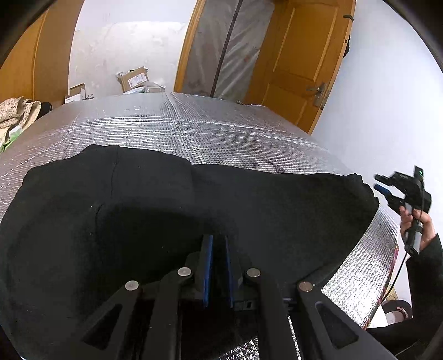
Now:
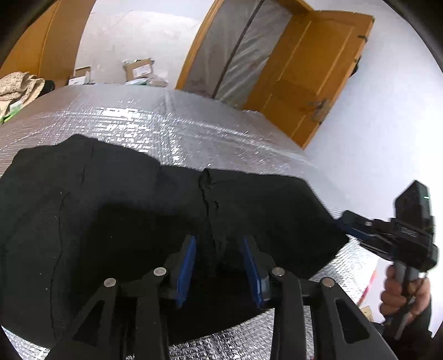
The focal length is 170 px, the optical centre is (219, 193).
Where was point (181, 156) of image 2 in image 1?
[204, 154]
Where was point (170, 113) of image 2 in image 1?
[181, 114]
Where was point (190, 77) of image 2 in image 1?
[187, 80]
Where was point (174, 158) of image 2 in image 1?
[197, 157]
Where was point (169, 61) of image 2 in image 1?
[163, 67]
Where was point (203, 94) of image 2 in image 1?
[202, 94]
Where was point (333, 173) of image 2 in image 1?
[342, 155]
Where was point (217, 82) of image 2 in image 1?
[213, 81]
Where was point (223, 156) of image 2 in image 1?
[243, 150]
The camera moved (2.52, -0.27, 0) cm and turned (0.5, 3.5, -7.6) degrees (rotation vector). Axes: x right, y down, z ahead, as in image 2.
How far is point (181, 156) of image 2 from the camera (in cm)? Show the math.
Match in image 1: (204, 154)
Lens distortion: small
Without the rotation = (204, 154) rotated by (-0.5, -3.5, 7.6) degrees = (199, 153)
Shift in x = 199 − 181 = 18 px
Pixels from centre = 199 − 219 = -20 px
Depth = (focal length × move right − pixels from centre × move ahead) / shift = (170 × 2.52 − (-20) × 0) / 18 = (428.4 − 0) / 18 = 428.4 / 18 = 23.8 cm
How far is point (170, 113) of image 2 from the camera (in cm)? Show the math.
Match in image 1: (181, 114)
Lens distortion: too large to triangulate
Depth ≈ 33.4 cm
